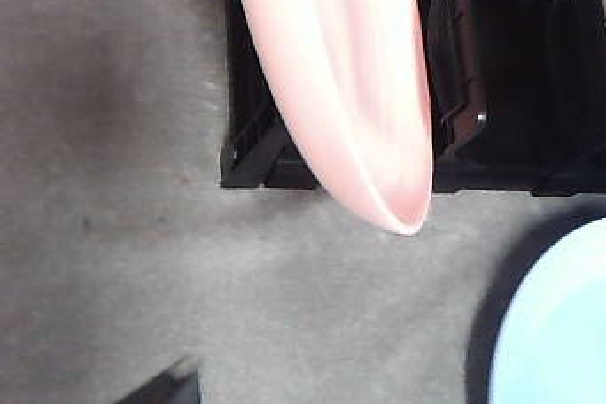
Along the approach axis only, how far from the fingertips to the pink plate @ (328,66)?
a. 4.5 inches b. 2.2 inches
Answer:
a
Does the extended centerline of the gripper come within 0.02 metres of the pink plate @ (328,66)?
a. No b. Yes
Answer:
a
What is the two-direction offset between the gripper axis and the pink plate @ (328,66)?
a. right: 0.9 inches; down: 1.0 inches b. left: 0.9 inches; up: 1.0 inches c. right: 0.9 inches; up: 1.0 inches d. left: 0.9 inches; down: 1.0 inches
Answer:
b
